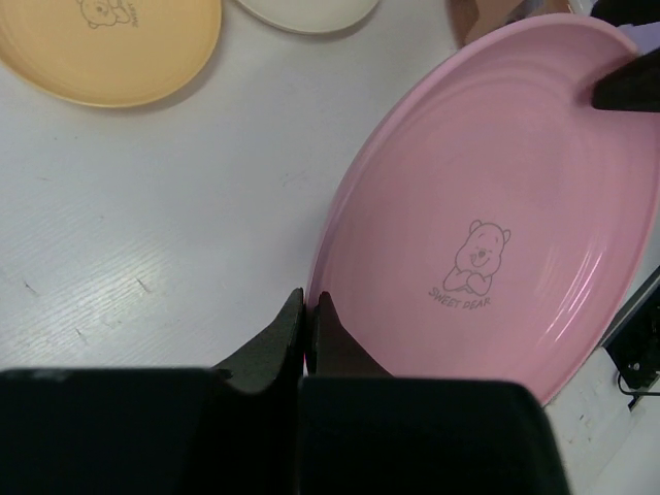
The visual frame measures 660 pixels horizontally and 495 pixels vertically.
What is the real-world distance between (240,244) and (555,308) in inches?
10.60

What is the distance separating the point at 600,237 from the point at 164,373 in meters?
0.24

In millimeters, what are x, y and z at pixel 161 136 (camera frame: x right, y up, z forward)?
(-154, 105, 370)

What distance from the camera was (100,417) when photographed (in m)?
0.03

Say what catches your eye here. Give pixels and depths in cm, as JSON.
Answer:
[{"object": "plate", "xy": [495, 206], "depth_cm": 18.1}]

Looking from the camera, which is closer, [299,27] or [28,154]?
[28,154]

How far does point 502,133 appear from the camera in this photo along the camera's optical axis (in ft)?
0.54

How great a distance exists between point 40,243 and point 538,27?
0.38m

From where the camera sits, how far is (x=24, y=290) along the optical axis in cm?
32.9

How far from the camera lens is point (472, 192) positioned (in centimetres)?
17.2

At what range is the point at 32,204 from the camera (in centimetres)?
33.4

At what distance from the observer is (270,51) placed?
0.41m

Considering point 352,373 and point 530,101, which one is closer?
point 352,373

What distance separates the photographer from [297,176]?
1.337ft

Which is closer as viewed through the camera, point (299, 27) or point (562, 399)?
point (299, 27)

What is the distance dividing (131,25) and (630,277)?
432 mm

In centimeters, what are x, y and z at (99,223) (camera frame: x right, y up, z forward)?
(-20.0, 2.3, 35.0)

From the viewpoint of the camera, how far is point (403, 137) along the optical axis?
0.14 m
